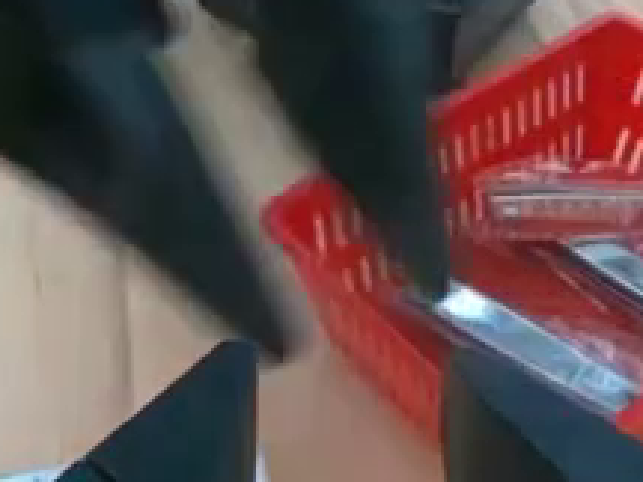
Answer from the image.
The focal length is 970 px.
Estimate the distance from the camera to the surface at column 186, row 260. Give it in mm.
152
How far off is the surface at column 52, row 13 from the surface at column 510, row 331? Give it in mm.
189
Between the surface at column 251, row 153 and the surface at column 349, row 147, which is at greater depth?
surface at column 251, row 153
